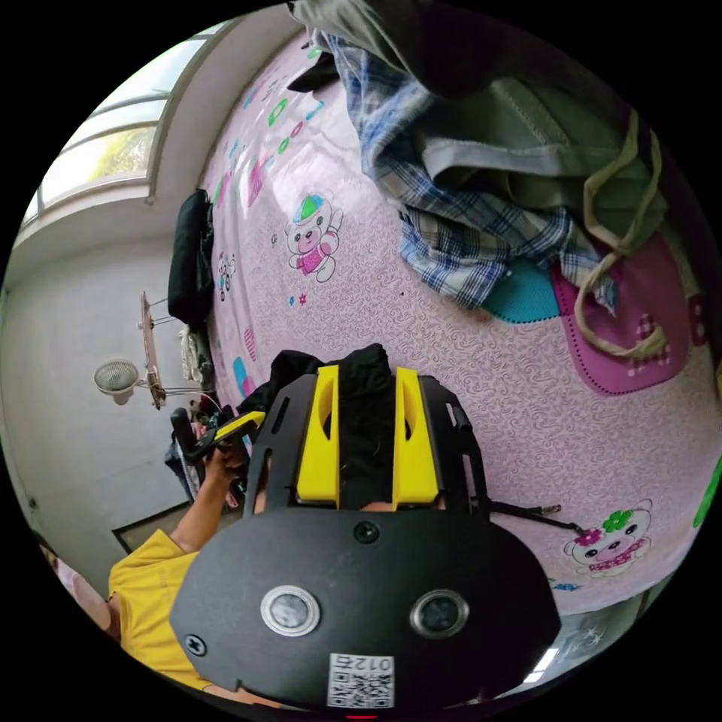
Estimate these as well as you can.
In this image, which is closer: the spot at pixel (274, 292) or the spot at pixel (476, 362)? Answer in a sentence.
The spot at pixel (476, 362) is in front.
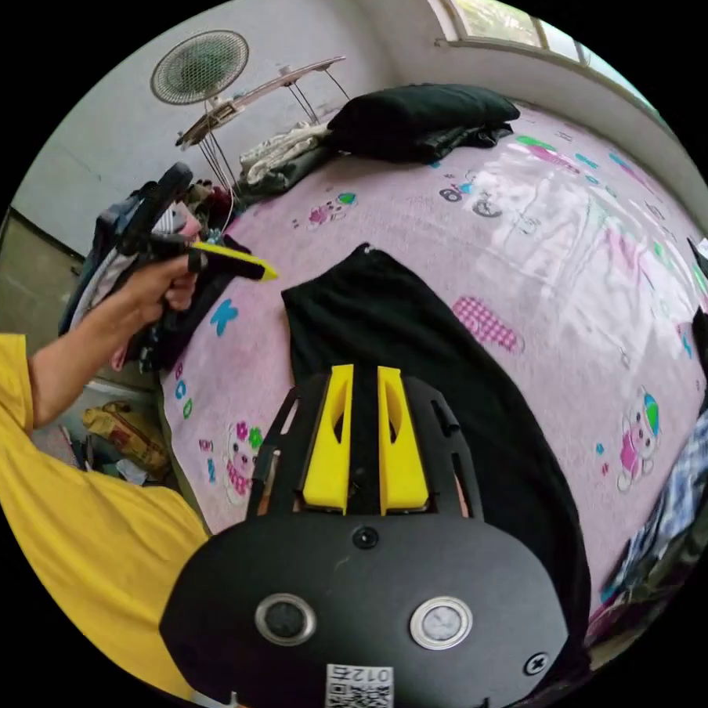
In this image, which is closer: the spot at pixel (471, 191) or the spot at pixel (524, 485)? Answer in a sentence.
The spot at pixel (524, 485) is in front.
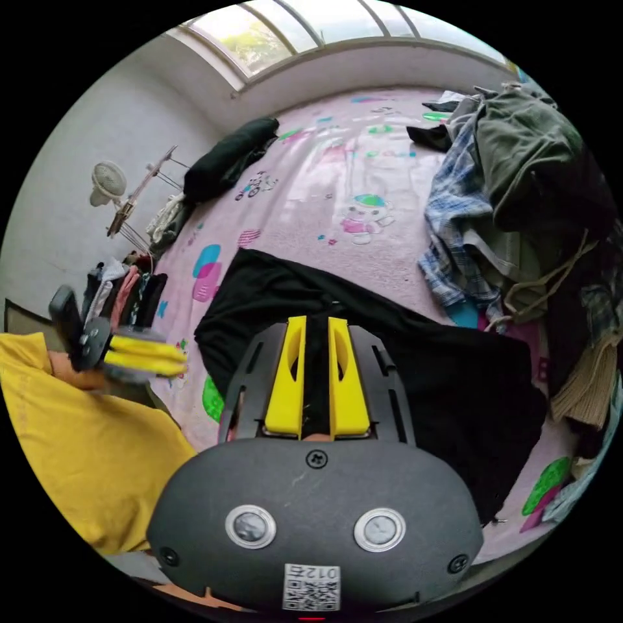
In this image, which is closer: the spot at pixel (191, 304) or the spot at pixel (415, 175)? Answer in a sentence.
The spot at pixel (415, 175) is in front.
